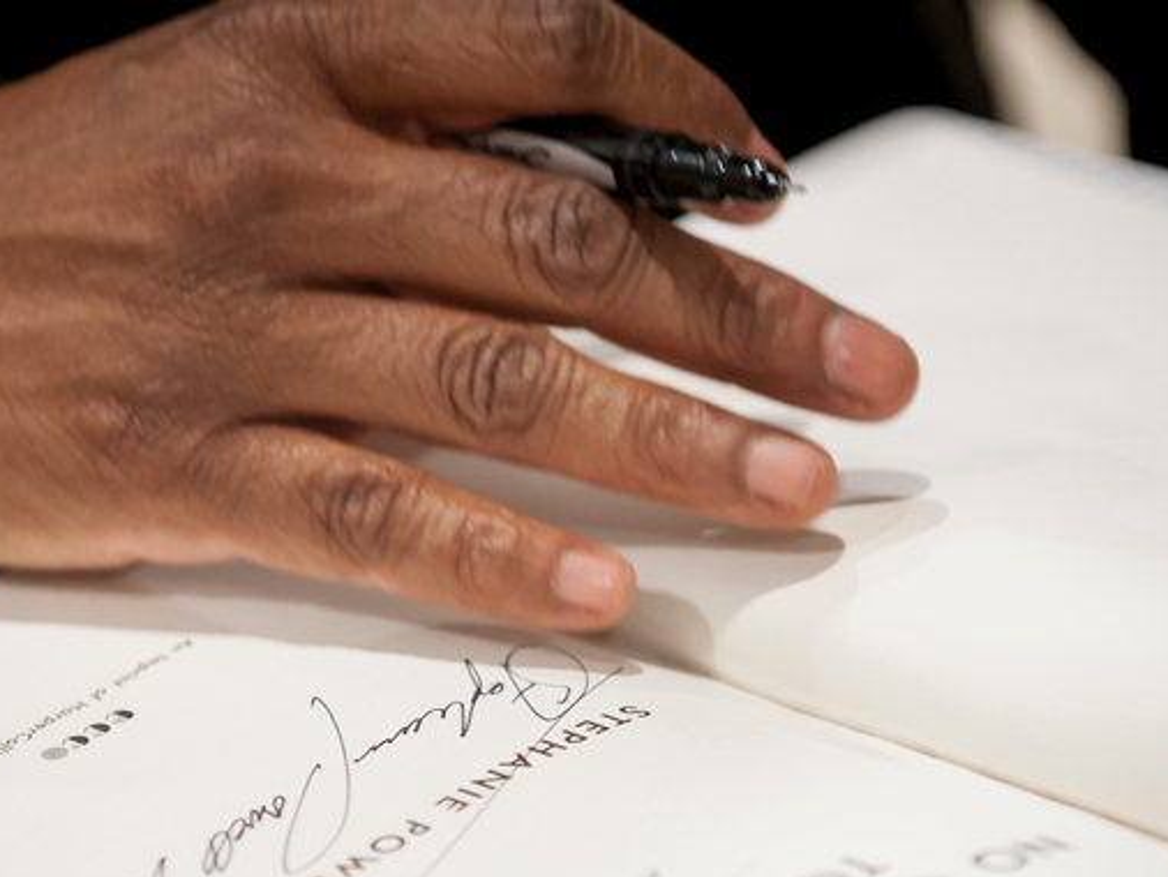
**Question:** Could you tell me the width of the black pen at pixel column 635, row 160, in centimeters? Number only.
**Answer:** 1.0

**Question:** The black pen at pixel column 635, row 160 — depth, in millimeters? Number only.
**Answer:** 426

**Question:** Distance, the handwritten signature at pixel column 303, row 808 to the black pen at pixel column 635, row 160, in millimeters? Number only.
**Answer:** 124

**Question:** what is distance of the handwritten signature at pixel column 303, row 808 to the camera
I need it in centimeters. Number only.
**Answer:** 36.1

